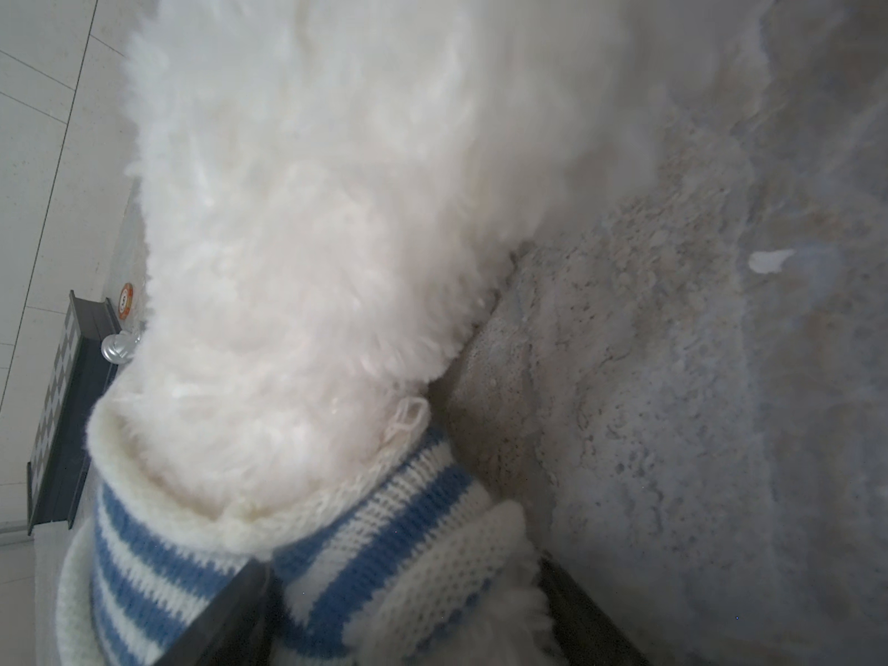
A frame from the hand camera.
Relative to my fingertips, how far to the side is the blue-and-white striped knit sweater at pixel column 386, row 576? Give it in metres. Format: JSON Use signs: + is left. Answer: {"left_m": 0.002}
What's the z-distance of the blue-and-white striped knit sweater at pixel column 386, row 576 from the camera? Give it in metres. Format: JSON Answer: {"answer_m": 0.071}
